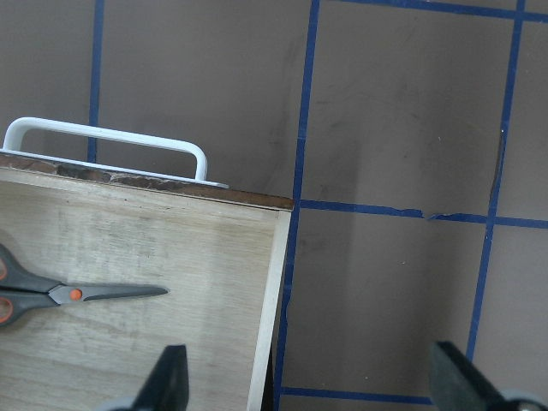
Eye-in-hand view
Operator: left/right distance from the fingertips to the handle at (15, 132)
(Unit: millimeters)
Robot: left: 229
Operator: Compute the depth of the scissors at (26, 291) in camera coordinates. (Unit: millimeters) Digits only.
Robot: 337
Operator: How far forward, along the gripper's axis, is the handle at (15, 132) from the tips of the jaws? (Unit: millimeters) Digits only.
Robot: 179
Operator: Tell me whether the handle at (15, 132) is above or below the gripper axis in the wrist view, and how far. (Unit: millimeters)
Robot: up: 104
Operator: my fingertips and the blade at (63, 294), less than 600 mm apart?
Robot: yes
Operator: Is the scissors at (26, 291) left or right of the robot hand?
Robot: left
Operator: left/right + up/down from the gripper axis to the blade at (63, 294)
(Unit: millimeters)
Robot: left: 195, down: 35
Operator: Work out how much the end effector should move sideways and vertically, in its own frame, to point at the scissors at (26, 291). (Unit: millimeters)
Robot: left: 226, down: 31
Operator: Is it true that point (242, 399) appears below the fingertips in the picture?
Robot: yes
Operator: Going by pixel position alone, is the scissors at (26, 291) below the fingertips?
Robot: no
